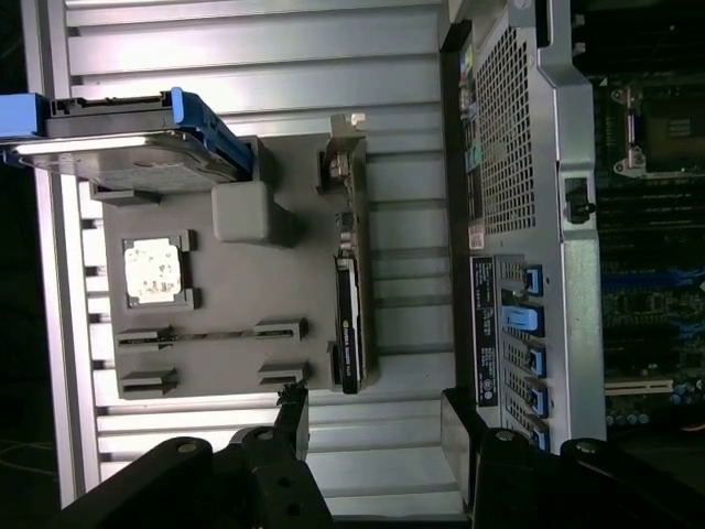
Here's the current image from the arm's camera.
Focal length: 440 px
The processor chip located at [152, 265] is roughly 4.4 cm across.
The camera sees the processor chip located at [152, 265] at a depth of 34.2 cm.
